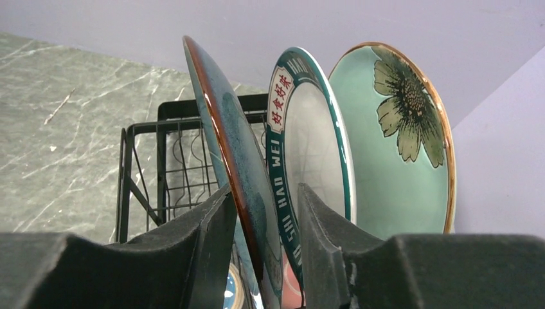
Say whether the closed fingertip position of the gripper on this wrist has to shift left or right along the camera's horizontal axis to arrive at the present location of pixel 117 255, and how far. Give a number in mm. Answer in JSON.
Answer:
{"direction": "left", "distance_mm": 19}

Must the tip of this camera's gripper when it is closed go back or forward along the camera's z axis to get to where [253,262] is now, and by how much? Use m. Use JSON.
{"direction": "back", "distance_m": 0.029}

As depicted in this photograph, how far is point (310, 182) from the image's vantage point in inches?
10.22

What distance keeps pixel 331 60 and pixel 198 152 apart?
13.21 inches

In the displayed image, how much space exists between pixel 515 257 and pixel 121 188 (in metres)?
0.284

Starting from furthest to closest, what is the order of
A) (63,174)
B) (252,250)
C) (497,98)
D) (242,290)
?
(497,98) > (63,174) > (242,290) > (252,250)

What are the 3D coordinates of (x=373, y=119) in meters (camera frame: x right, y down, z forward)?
(0.085, -0.030, 0.247)

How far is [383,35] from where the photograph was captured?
0.520 meters

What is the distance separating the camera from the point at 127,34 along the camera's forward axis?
0.623 meters

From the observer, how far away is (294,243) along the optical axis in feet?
0.908

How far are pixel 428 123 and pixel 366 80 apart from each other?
0.082 meters

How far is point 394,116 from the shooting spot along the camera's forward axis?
0.718ft

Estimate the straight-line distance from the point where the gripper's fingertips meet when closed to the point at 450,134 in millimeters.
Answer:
105

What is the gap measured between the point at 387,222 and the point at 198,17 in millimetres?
530

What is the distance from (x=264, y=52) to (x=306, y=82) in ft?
1.378

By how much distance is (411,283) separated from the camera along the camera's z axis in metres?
0.030

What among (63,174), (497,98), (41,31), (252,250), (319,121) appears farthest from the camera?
(41,31)

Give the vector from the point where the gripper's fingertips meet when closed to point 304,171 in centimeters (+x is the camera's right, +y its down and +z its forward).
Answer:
(3.2, -0.1, 11.8)

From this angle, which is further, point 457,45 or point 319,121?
point 457,45

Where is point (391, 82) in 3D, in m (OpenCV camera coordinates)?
(0.088, -0.055, 0.216)

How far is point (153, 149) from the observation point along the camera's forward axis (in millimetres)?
559

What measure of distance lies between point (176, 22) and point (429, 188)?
0.580 meters

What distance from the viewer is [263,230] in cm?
13.0

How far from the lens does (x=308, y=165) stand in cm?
25.9

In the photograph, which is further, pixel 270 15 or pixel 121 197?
pixel 270 15

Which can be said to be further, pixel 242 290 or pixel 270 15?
pixel 270 15

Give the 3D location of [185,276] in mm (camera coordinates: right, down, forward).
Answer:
(-22, 30, 67)
